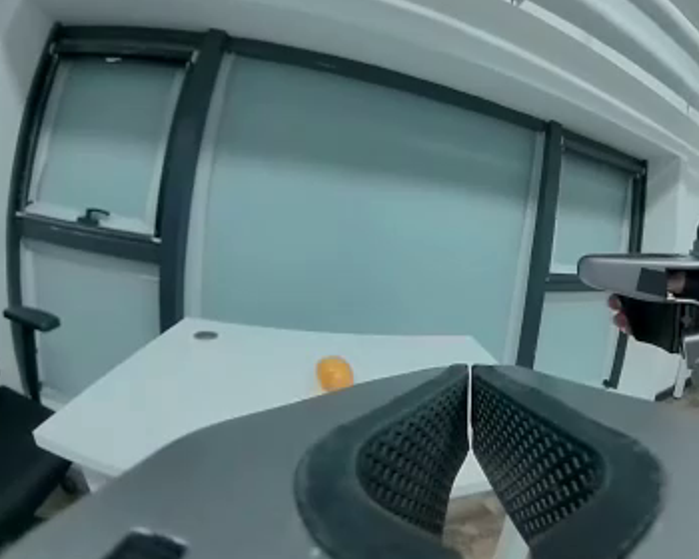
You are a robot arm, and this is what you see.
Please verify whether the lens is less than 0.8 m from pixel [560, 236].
no
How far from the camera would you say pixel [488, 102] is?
1.19 m
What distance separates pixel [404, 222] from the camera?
1.34 m
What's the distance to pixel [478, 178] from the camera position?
1.31 m
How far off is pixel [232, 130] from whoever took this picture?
1.22 m
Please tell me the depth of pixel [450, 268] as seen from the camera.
1.40 m
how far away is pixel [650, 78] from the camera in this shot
0.77 m
